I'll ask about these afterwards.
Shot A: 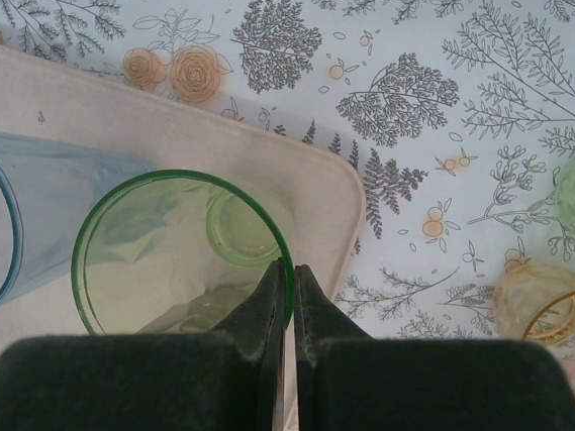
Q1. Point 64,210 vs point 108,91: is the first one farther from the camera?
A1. no

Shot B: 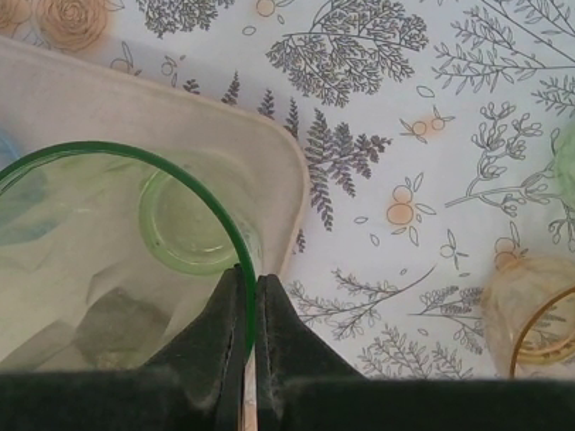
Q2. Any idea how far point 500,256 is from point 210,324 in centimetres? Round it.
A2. 22 centimeters

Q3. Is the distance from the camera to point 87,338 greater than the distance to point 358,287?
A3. no

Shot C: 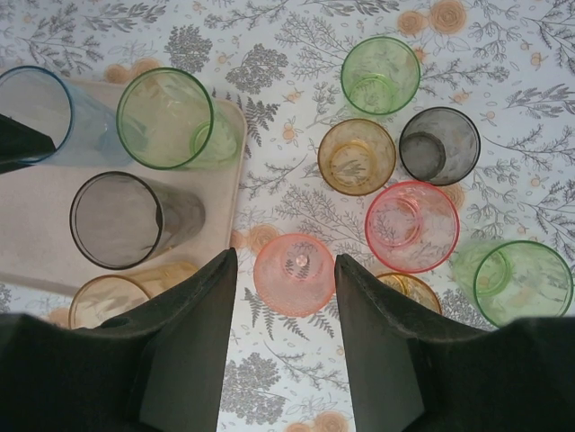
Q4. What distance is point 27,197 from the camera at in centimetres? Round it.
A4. 45 centimeters

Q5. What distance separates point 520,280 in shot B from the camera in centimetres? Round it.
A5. 25 centimeters

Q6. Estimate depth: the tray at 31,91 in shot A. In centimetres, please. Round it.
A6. 30 centimeters

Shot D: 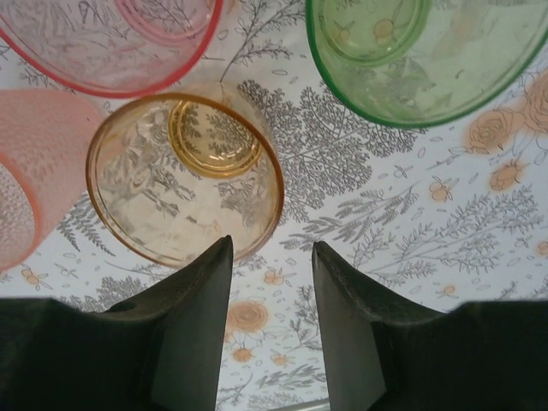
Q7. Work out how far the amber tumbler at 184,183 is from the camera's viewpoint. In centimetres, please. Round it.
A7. 24 centimeters

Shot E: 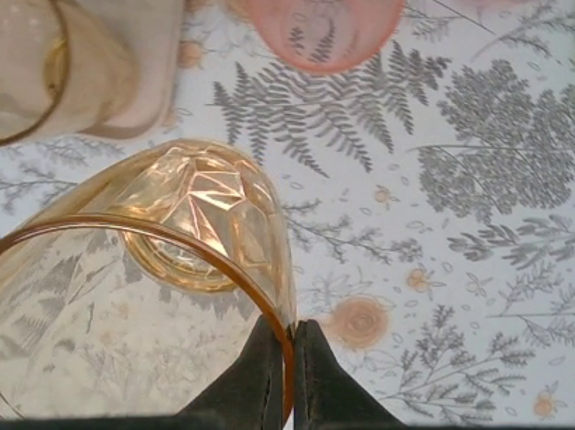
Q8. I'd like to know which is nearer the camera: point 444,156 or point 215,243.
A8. point 215,243

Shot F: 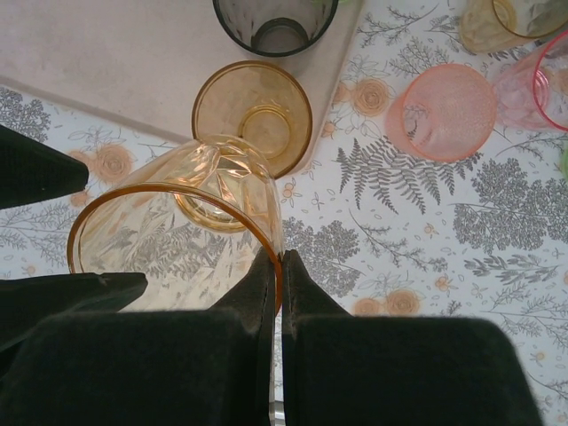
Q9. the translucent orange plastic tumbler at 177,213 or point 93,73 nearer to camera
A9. the translucent orange plastic tumbler at 177,213

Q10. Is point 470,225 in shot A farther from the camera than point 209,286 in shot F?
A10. yes

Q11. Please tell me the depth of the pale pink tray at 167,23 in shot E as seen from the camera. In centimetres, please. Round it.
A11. 37 centimeters

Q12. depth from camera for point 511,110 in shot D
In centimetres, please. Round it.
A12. 21 centimeters

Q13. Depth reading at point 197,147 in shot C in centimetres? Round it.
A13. 42 centimeters

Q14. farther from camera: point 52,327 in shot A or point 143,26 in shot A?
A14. point 52,327 in shot A

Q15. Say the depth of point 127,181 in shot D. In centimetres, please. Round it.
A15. 24 centimeters

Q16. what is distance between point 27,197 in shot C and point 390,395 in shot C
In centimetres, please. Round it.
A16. 53 centimeters

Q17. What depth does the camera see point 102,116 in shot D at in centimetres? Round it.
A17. 22 centimeters

